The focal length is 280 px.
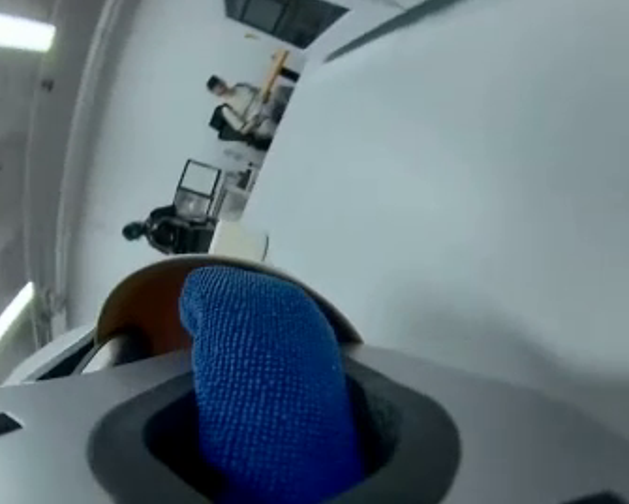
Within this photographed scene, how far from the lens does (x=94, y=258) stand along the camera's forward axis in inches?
152.70

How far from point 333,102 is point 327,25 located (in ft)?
0.374

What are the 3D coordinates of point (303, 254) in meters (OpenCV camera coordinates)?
(-0.014, 0.004, 0.351)

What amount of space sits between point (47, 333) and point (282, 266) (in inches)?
236.19

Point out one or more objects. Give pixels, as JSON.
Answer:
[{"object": "bowl", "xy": [145, 292]}, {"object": "cloth", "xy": [260, 390]}]

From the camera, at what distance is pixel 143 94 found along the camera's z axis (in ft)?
9.328

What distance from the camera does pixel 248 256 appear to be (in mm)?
478

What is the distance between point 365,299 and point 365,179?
0.112 m

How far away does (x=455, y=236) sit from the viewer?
0.157m

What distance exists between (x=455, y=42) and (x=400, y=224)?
150 millimetres

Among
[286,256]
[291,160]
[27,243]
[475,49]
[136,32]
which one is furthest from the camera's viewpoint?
[27,243]

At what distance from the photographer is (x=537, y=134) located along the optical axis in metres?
0.114

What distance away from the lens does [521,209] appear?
121 mm

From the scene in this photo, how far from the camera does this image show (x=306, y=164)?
42.9cm

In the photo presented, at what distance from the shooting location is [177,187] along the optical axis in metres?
3.277

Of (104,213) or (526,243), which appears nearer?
(526,243)

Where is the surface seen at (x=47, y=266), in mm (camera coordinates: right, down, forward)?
(-4058, 417, 3353)

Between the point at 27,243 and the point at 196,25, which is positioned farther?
the point at 27,243
